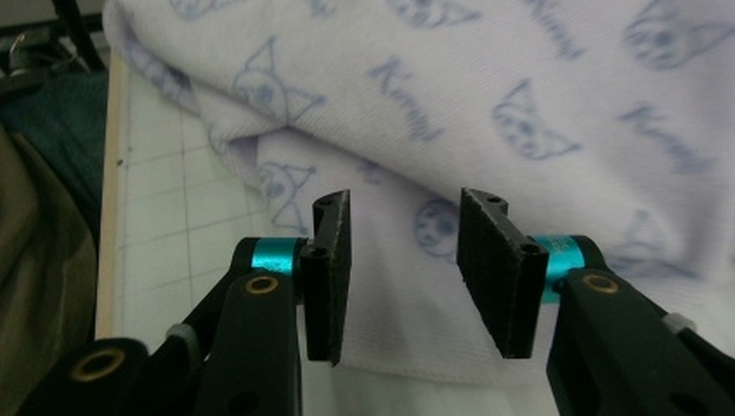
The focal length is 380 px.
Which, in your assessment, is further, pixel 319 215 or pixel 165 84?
pixel 165 84

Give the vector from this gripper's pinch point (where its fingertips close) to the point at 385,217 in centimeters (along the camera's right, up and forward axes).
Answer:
(-0.2, 0.3, 2.8)

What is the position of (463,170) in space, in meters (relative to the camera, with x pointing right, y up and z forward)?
(0.035, 0.013, 0.138)

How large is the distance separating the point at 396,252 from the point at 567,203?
0.205 ft

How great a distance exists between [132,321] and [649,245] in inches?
7.15

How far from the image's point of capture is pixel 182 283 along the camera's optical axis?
132 mm

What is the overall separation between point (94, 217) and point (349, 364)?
0.818 ft

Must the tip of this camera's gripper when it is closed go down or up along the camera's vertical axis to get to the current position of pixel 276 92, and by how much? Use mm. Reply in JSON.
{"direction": "up", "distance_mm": 52}

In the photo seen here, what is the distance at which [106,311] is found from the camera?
127 millimetres

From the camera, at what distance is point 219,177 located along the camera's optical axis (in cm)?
15.4

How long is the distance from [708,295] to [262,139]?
0.17 meters

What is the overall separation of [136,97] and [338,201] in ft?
0.46

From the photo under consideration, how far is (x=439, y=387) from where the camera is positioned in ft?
0.38

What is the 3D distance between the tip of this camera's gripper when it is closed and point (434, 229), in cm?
2.7

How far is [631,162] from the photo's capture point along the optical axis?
5.90 inches

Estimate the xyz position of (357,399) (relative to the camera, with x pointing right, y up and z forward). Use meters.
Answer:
(-0.003, -0.058, 0.113)

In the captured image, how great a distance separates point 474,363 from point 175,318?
9.9 cm

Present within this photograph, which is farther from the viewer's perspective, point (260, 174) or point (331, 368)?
point (260, 174)

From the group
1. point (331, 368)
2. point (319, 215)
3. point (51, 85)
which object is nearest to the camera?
point (319, 215)

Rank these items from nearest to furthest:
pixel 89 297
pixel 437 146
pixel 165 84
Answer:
pixel 437 146 → pixel 165 84 → pixel 89 297

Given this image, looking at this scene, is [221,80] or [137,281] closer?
[137,281]

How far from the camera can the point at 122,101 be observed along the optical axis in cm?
17.7

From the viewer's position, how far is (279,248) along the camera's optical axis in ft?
0.27

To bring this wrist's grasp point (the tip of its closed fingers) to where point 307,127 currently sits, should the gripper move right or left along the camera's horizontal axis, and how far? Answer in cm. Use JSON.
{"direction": "left", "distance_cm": 3.2}

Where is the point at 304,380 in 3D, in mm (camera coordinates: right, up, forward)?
(-19, -53, 116)

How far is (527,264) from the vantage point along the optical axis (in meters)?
0.07

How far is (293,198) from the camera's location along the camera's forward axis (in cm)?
13.9
